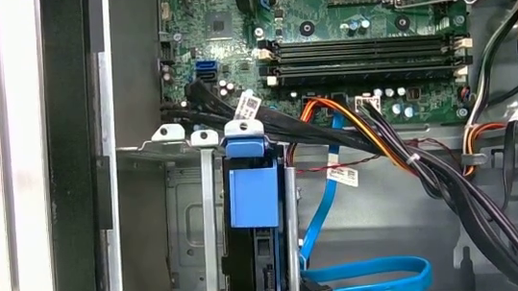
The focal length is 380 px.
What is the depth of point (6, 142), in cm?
34.5
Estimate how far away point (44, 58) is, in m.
0.16
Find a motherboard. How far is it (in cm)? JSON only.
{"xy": [291, 24], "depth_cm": 30.7}
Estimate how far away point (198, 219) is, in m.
0.33
